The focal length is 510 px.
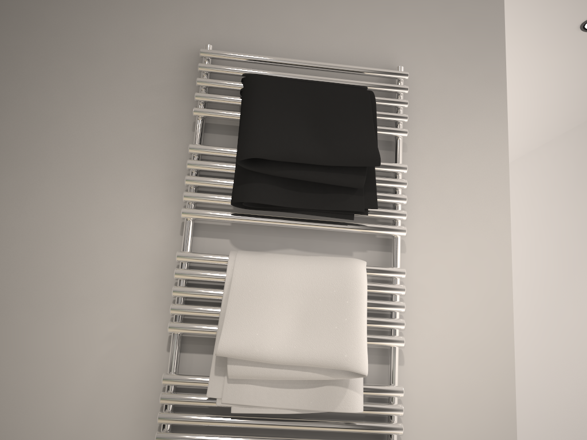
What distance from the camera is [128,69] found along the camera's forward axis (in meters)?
1.13

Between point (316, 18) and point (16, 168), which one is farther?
point (316, 18)

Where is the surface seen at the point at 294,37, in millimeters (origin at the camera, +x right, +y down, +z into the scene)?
(2, -389, 1192)

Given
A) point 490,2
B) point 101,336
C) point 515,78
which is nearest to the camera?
point 101,336

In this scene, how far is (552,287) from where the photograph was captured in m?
3.11

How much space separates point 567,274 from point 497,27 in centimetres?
221

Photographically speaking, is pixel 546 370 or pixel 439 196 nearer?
pixel 439 196

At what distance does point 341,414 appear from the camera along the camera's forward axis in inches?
40.4

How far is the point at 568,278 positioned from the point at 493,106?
2191 mm

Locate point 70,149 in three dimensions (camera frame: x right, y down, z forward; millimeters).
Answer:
(-473, -115, 1080)

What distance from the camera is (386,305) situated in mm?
1036

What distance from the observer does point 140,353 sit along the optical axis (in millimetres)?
1010

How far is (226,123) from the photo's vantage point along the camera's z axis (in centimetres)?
113

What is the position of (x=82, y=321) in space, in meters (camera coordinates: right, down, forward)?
(-0.42, 0.23, 1.01)

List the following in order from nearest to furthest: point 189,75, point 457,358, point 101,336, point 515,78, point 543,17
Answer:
1. point 101,336
2. point 457,358
3. point 189,75
4. point 543,17
5. point 515,78

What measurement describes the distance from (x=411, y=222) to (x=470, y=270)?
0.17 m

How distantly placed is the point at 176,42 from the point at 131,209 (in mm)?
399

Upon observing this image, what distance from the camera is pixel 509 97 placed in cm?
269

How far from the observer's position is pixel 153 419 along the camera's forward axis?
38.8 inches

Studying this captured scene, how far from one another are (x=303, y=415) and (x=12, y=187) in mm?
757

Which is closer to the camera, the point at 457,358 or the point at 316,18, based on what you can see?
the point at 457,358

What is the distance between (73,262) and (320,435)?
23.9 inches

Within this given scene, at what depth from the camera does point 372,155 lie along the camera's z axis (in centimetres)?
100
